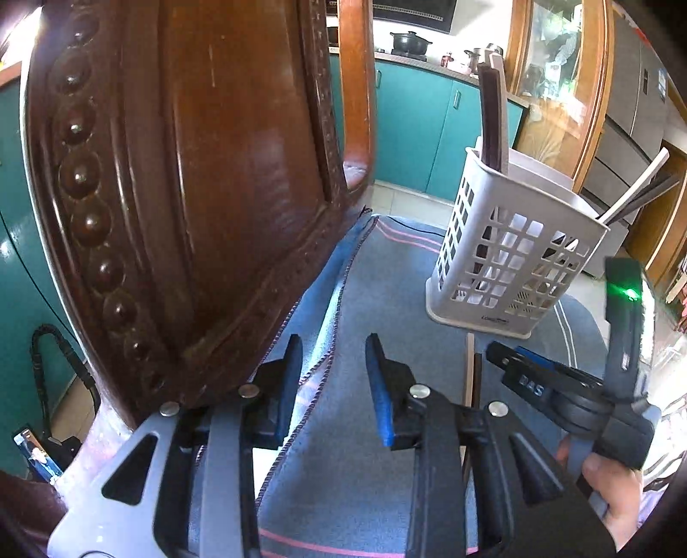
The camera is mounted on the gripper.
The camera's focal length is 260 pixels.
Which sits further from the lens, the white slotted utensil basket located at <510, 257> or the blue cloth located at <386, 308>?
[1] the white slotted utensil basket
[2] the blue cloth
[2] the blue cloth
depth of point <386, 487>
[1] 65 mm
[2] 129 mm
[2] 129 mm
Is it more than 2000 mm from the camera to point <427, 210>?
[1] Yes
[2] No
[2] No
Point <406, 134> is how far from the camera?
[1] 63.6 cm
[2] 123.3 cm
[2] 123.3 cm
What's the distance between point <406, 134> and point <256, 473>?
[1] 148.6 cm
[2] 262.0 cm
[1] 148.6 cm
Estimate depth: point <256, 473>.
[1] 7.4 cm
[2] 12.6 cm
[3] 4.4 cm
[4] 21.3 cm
[2] 12.6 cm
